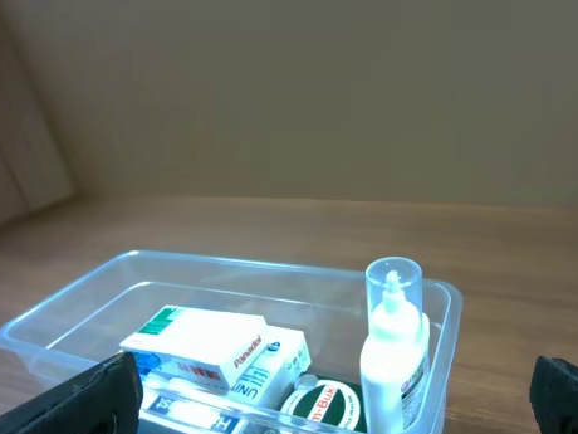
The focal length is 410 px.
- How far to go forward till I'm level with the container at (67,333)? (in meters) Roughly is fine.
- ~0.19 m.
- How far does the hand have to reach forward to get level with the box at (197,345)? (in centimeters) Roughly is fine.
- ~17 cm.
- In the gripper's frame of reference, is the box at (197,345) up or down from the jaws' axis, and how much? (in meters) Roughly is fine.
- Down by 0.14 m.
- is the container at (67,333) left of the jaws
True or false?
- True.
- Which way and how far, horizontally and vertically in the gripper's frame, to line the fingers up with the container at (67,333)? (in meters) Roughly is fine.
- Left by 0.23 m, down by 0.15 m.
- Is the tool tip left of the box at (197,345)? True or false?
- False.
